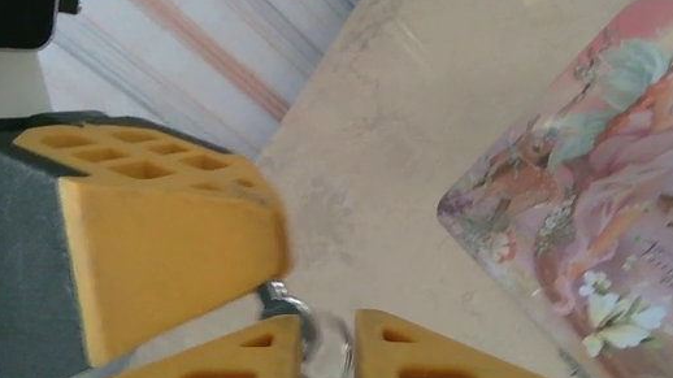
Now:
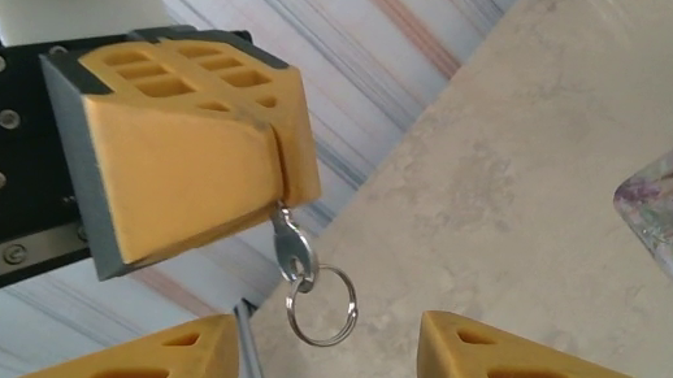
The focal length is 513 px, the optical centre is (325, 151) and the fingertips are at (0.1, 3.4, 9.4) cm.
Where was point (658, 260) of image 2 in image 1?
[481, 264]
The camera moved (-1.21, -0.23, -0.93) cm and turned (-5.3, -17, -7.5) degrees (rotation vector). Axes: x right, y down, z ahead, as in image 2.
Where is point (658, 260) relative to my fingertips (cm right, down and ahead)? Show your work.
Match in image 1: (481, 264)
Lens distortion: small, but the shift is too small to rely on once the turn is undone
Depth by eye ≈ 24.8 cm
Right of the camera = (x − centre x) × depth ÷ focal length = (658 − 325) × 24.8 ÷ 513 = 16.1 cm
Down from the camera = (y − centre y) × depth ÷ focal length = (260 − 151) × 24.8 ÷ 513 = 5.3 cm
Offset = (right, down, depth) − fingertips = (16.1, 5.3, 24.8) − (0.1, 3.4, 9.4) = (16.0, 1.9, 15.4) cm
Between the fingers? no
